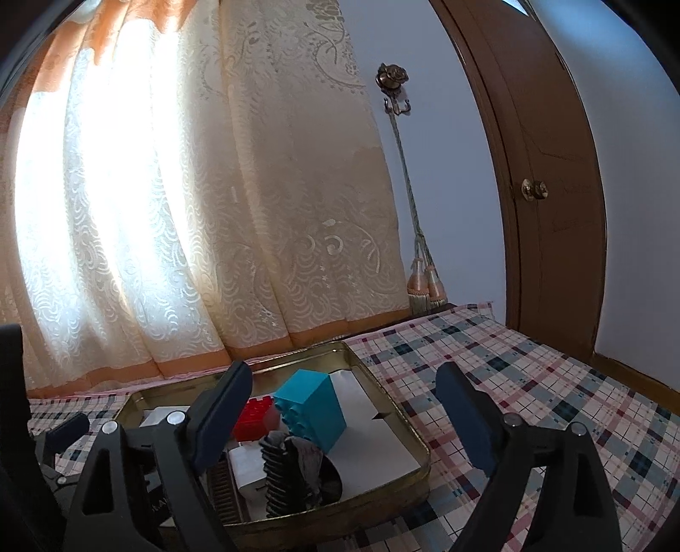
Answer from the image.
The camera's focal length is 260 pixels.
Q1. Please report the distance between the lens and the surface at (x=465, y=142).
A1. 46 cm

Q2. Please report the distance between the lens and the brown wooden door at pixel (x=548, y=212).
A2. 57 cm

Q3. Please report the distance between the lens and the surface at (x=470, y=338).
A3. 33 cm

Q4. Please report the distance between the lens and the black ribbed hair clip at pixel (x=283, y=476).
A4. 12 cm

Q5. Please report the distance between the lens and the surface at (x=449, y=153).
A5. 46 cm

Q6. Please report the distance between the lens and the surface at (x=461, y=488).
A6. 13 cm

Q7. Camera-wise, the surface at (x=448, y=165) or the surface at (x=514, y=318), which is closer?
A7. the surface at (x=448, y=165)

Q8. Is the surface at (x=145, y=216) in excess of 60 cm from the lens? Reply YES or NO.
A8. NO

